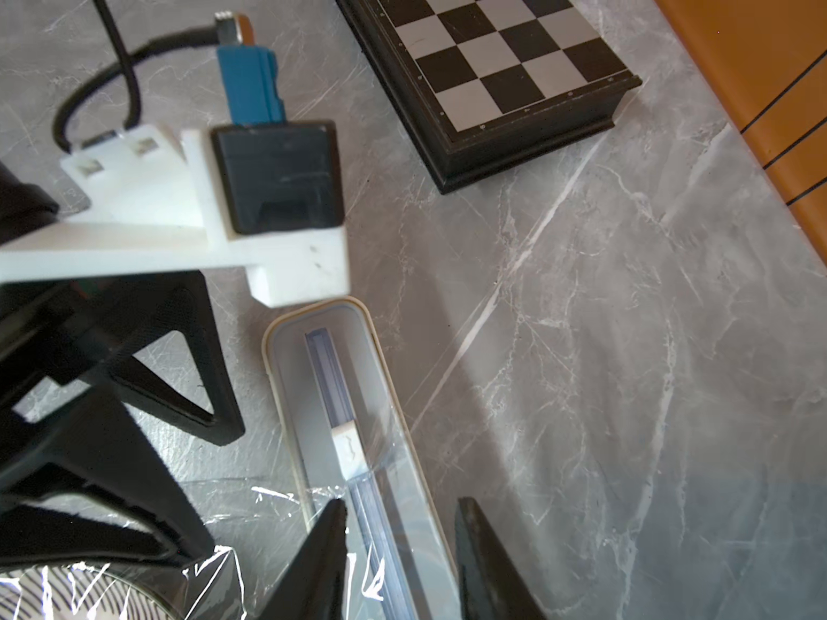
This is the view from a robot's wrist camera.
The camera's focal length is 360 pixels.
<question>Suppose the gripper grabbed at its current spot and missed the white bracket at (x=209, y=233); from the camera's view, was the miss to the right or left of the white bracket at (x=209, y=233)?</question>
<answer>Right.</answer>
<question>With the camera turning rightward, would whatever is at the centre of the current view leave the shot earlier or later than the white bracket at (x=209, y=233)?</question>
<answer>Later.</answer>
